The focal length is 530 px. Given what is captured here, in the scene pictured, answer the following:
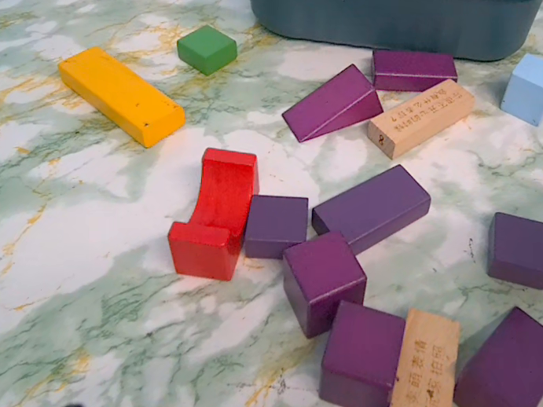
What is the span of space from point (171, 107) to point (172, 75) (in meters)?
0.054

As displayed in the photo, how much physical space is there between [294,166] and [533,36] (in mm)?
250

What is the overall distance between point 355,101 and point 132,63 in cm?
16.7

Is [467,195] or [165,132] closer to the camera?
[467,195]

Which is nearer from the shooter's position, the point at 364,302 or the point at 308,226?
the point at 364,302

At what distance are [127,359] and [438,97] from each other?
234 mm

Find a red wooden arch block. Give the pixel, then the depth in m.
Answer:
[214, 212], 0.285 m

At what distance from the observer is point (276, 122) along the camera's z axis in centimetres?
34.9

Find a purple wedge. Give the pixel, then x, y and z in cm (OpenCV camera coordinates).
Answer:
[332, 104], at (4.2, -6.2, 33.7)

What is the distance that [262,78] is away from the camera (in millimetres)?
378

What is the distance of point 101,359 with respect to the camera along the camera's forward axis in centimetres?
25.4

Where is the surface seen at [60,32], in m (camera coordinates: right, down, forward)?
(-0.158, -0.125, 0.414)

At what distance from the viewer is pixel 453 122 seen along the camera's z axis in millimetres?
343

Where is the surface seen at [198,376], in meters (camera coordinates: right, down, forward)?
(-0.029, 0.068, 0.247)

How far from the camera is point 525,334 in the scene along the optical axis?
0.238m

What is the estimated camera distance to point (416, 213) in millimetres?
288

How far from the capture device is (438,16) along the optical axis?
351 millimetres

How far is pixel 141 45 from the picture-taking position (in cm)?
40.4

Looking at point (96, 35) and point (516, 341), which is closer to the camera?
point (516, 341)
